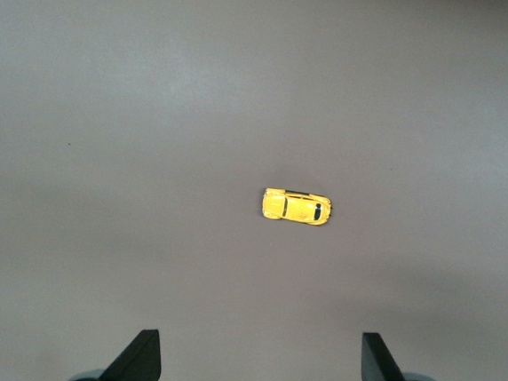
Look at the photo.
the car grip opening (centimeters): 4.3
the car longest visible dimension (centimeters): 10.4
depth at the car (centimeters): 51.4
